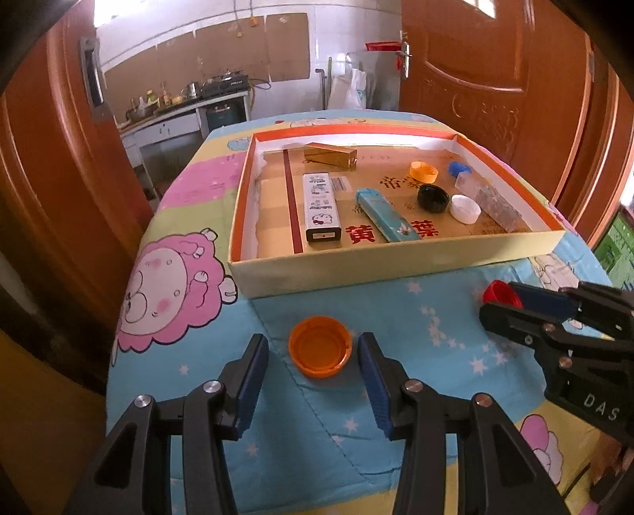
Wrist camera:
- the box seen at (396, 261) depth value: 13 cm.
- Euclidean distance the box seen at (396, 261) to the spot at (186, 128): 171 cm.
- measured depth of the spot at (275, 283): 14 cm.
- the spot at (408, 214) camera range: 19 cm.
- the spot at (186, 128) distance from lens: 122 cm.
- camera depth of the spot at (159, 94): 125 cm.
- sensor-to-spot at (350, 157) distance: 23 cm.
